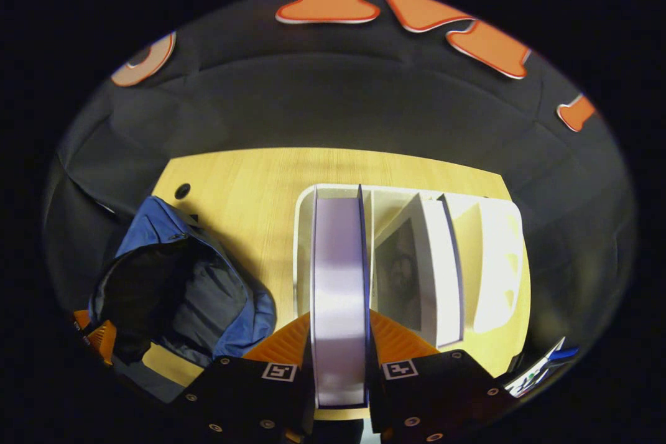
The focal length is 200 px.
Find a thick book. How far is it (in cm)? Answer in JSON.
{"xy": [337, 280], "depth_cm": 12.3}
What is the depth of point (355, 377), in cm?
8.8
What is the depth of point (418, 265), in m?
0.156
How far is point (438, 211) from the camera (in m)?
0.151
